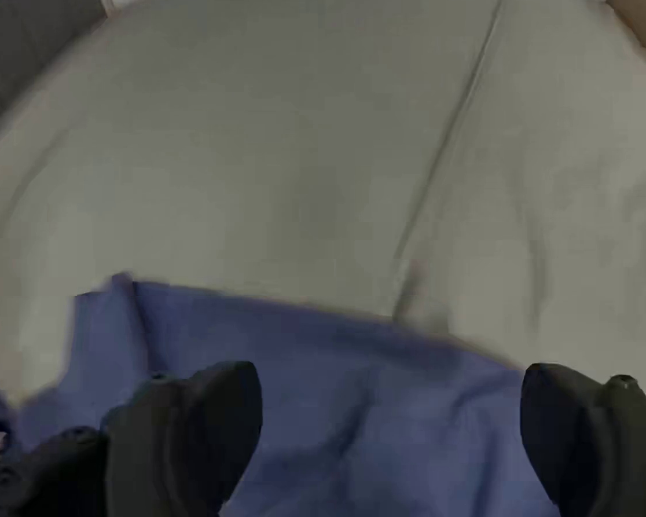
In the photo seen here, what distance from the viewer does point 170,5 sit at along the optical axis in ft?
1.864

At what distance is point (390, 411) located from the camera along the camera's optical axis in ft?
0.523

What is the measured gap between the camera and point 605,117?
0.744 feet

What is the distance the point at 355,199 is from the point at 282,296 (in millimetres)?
83

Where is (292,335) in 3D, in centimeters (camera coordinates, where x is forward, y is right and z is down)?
(18.7, -1.9, 4.4)

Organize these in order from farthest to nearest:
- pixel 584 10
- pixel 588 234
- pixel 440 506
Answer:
pixel 584 10
pixel 588 234
pixel 440 506

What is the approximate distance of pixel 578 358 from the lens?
0.149 metres

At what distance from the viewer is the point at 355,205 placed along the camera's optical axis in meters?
0.222

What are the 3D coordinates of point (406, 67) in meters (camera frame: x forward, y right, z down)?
(0.293, 0.080, -0.198)

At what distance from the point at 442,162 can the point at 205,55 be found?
13.91 inches

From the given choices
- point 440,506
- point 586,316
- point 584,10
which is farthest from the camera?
point 584,10

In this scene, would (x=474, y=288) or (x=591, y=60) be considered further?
(x=591, y=60)

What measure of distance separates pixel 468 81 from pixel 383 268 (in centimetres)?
22.2

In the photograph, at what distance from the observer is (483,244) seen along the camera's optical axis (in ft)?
0.633

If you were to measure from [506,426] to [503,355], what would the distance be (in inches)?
1.60

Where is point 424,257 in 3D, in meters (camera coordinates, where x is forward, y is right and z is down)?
(0.196, 0.062, 0.000)

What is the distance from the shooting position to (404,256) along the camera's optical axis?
19.8 centimetres

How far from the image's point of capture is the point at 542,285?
0.568 ft

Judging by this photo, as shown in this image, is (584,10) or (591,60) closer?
(591,60)

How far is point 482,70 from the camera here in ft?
0.907

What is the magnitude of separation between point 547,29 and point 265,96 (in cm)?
41.5

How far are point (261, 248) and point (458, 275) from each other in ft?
0.417

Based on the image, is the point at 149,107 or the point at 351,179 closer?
the point at 351,179
